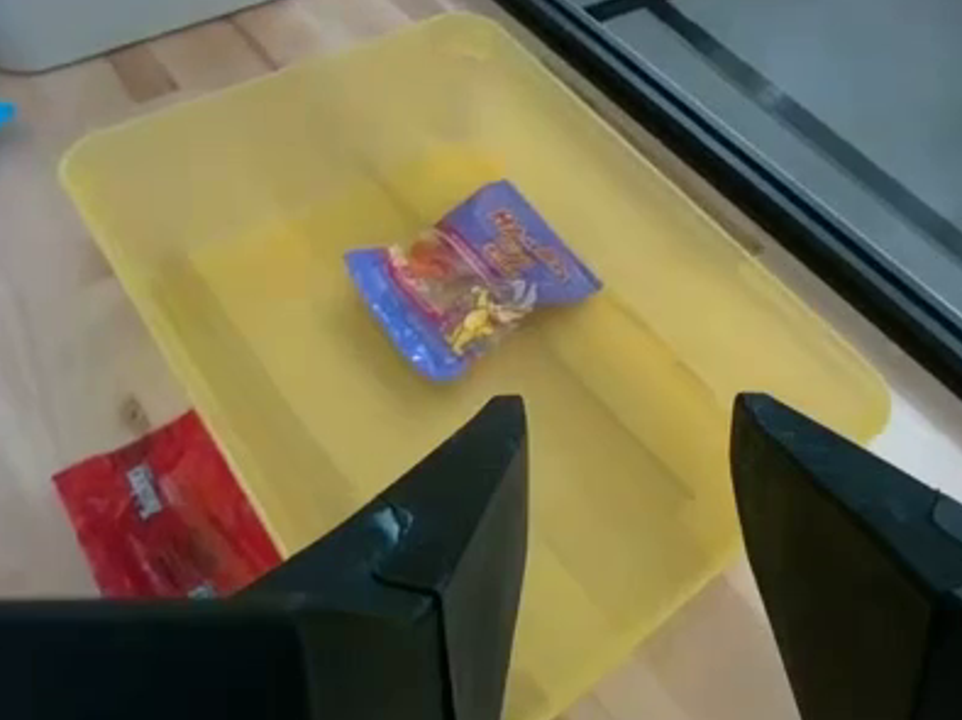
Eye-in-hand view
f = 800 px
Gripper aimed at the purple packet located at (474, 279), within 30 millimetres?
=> No.
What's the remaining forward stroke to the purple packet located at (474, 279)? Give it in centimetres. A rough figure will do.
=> 22 centimetres.
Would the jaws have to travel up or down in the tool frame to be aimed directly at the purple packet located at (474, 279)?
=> Down.
